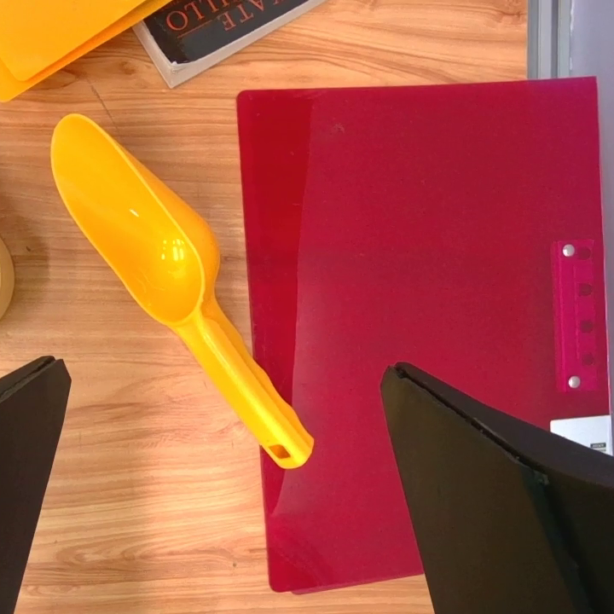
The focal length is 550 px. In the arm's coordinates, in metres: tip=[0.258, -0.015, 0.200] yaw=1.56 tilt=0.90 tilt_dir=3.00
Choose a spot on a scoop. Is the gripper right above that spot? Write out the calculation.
Scoop: pixel (147, 243)
Where the gripper would land: (184, 339)
Error right in the image ≈ -0.020 m
Error up in the image ≈ 0.052 m
Image right, in the arm's axes = (cos(yaw), sin(yaw)) = (cos(1.56), sin(1.56)) = (0.011, 1.000)
Image up, in the arm's axes = (-sin(yaw), cos(yaw)) = (-1.000, 0.011)
Move = error right × image right + error up × image up = -0.020 × (0.011, 1.000) + 0.052 × (-1.000, 0.011) = (-0.052, -0.019) m
Target = tip + move = (0.258, -0.015) + (-0.052, -0.019) = (0.206, -0.034) m
Length of the move = √((-0.052)² + (-0.019)²) = 0.055 m
Lined up (within 0.02 m)? 0.055 ≥ 0.02, so no
